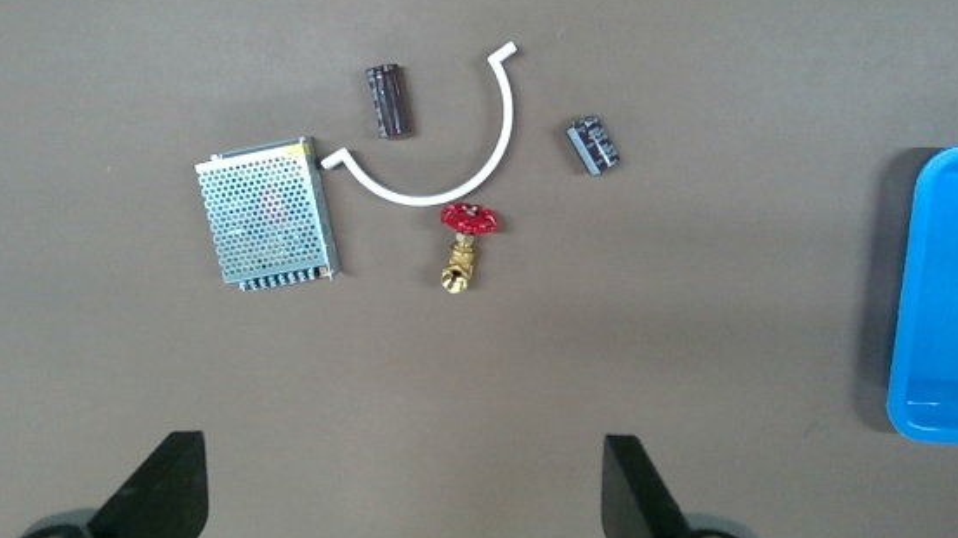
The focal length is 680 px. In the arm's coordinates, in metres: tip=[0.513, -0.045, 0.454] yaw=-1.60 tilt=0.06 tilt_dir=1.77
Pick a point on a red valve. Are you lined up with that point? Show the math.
Red valve: at (472, 219)
Where the gripper would land: (462, 237)
Gap right in the picture ≈ 0.010 m
Gap up in the picture ≈ 0.017 m
Picture right, in the arm's axes = (cos(yaw), sin(yaw)) = (cos(-1.60), sin(-1.60)) = (-0.029, -1.000)
Picture up, in the arm's axes = (-sin(yaw), cos(yaw)) = (1.000, -0.029)
Move = gap right · picture right + gap up · picture up = 0.010 · (-0.029, -1.000) + 0.017 · (1.000, -0.029) = (0.017, -0.010) m
Goal = tip + move = (0.513, -0.045) + (0.017, -0.010) = (0.530, -0.055) m
Distance to move = √(0.017² + (-0.010)²) = 0.01972 m
Lined up (within 0.02 m)? 0.01972 < 0.02, so yes
